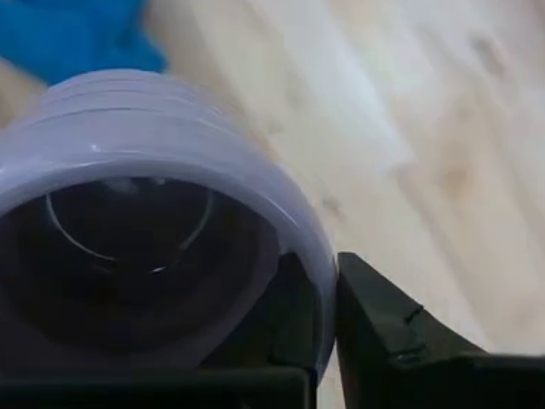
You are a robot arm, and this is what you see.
Operator: Distance between point (271, 117) and point (148, 253) please
Answer in millimetres.
Robot: 227
Operator: what is distance of point (271, 117) to the camera
Answer in millimetres.
Robot: 358
Operator: Which is closer to the camera if you compare point (229, 148) and point (513, 280)?
Robot: point (229, 148)
Operator: Looking at this photo, would you say point (104, 270) is nearer to the camera than point (121, 161)? (yes/no)
Robot: no
Operator: closest to cam between point (531, 335) and point (148, 253)?
Robot: point (148, 253)
